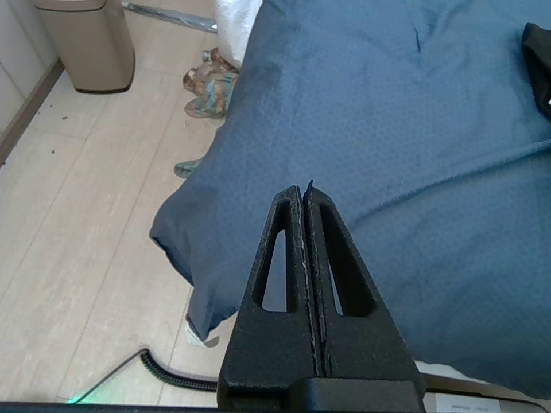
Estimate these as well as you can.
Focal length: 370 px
Please tell me the depth of pixel 286,58 as seen from the camera. Use mm. No need to be exact. Return JSON.
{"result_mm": 376}

Please tell me the depth of pixel 109,204 as seen from the camera. Use mm. No need to be exact. Return JSON.
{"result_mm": 994}

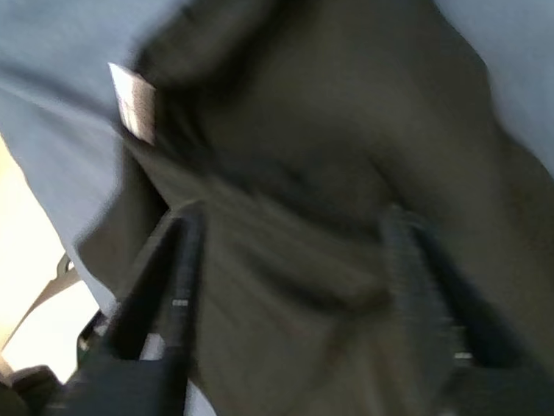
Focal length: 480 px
Please tell me the depth of the black garment located at 370,104 as seen from the camera. Use mm. No need to be exact. Return JSON.
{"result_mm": 207}

Please tell me the depth of pixel 109,195 as seen from the camera. Use mm. No need to be exact. Return JSON.
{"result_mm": 298}

